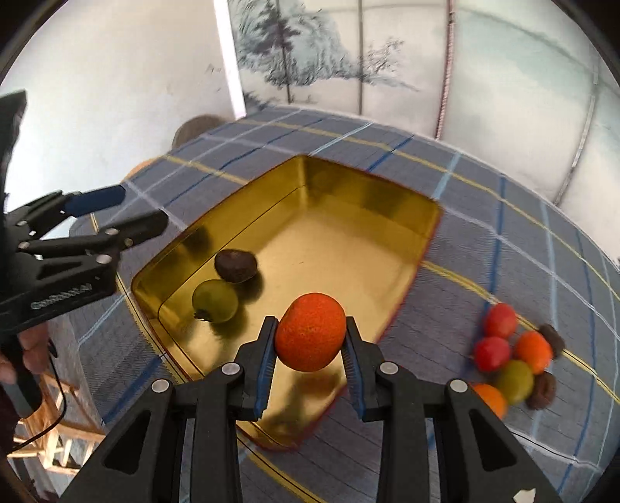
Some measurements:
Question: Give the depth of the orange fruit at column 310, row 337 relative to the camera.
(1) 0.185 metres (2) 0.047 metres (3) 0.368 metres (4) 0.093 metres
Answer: (4)

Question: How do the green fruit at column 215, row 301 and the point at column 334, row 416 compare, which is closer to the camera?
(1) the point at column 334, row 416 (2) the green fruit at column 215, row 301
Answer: (1)

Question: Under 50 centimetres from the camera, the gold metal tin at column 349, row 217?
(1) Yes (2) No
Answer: (1)

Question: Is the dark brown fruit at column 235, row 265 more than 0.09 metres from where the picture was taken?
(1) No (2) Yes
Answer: (2)

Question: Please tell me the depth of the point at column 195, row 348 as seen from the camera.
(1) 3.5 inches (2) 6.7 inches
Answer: (2)

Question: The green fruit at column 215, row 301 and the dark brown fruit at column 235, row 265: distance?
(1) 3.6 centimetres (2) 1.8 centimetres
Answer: (1)

